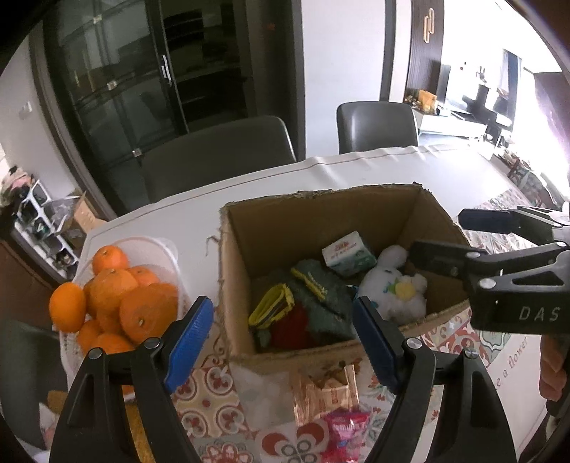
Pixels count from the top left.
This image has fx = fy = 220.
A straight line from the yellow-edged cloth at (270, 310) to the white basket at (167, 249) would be 16.9 cm long.
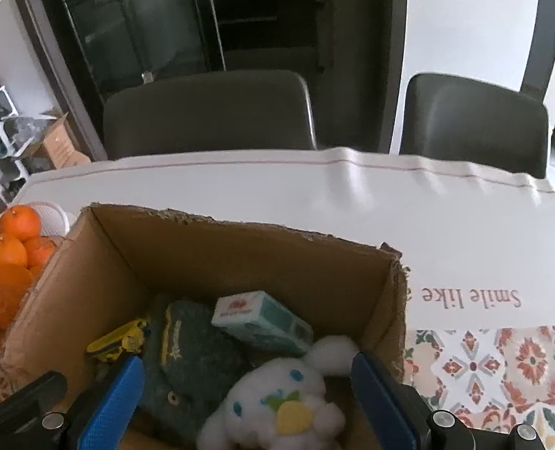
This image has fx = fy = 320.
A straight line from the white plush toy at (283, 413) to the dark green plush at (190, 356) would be 8.4 cm long.
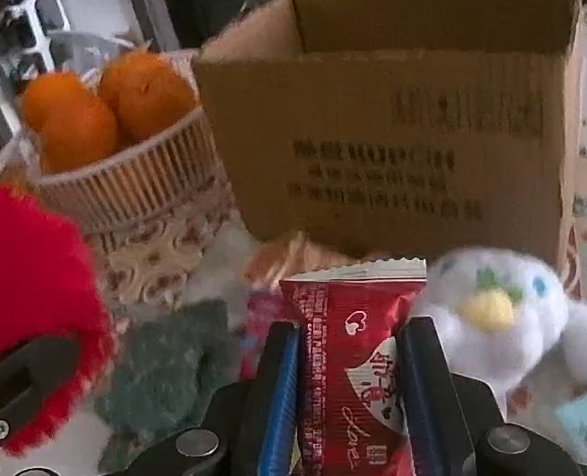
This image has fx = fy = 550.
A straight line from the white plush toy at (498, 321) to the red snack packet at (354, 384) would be 15.1 cm long.
